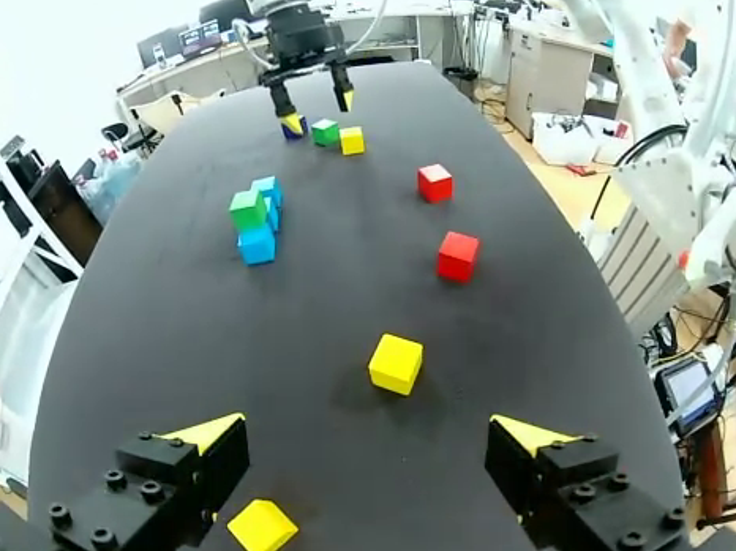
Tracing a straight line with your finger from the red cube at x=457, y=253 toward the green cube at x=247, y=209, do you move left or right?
left
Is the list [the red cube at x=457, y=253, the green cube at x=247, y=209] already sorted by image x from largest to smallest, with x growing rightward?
yes
